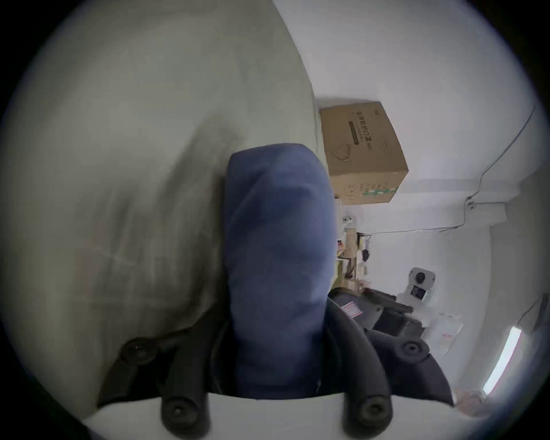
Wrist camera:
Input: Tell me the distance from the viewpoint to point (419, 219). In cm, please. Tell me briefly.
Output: Its depth is about 218.5 cm.
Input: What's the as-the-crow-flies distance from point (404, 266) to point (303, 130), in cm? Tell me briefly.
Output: That's roughly 316.8 cm.
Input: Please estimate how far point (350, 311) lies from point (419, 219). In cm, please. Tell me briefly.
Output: 326.1 cm or so.
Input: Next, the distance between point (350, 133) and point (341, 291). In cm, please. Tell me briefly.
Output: Approximately 103.7 cm.
